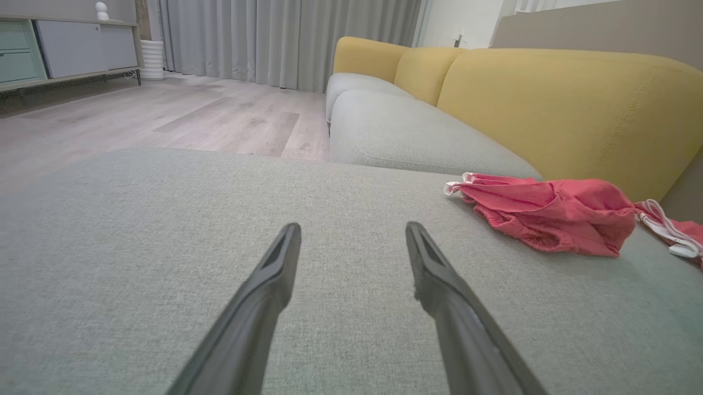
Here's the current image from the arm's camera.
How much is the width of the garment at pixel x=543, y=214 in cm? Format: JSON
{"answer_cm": 7.5}

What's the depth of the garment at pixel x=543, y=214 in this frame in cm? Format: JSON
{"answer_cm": 27.8}

